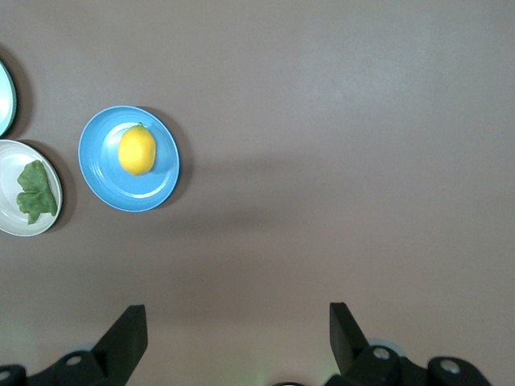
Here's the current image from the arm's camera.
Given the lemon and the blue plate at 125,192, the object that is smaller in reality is the lemon.
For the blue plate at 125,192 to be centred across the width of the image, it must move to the right.
